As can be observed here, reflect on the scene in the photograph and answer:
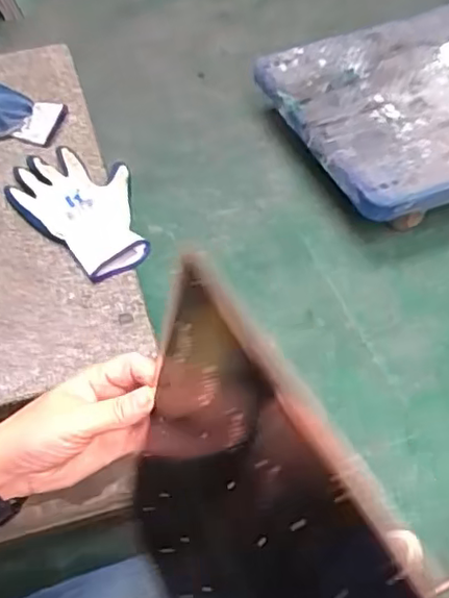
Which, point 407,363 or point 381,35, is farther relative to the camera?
point 381,35

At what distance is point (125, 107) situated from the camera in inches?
72.43

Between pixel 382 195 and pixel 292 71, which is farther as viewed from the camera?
pixel 292 71

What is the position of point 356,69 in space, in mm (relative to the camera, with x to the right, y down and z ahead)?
(314, -546, 1609)

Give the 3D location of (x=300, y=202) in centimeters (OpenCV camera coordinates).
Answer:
(17.7, -22.4, 154.4)

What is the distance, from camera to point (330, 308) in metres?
1.347

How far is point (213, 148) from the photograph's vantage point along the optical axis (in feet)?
5.749

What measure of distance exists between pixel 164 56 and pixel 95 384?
5.407ft

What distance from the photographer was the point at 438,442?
1169 millimetres

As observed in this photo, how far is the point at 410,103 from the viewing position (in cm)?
152.1

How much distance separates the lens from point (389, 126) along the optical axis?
1.468 metres

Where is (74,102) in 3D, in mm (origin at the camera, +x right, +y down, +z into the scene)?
(-209, -271, 908)

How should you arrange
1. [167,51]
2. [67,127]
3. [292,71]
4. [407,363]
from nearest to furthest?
[67,127]
[407,363]
[292,71]
[167,51]

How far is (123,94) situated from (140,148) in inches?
9.87

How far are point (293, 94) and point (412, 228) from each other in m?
0.418

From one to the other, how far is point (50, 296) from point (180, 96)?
124.7 cm

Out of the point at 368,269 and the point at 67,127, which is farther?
the point at 368,269

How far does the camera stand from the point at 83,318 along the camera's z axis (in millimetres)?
683

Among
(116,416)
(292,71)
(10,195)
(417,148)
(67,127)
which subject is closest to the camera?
(116,416)

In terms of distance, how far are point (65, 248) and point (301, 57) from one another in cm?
109.5

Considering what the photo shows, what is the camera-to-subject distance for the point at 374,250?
57.37 inches

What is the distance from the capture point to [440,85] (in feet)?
5.145

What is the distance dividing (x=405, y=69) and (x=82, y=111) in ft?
3.231
